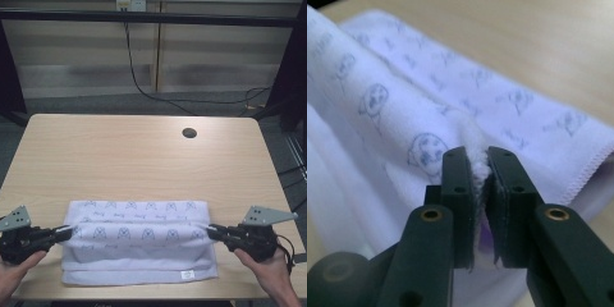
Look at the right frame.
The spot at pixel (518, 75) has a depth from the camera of 314mm.
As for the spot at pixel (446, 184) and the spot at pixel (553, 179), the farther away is the spot at pixel (553, 179).
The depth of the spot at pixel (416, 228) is 62mm.
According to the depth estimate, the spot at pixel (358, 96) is 195mm from the camera.
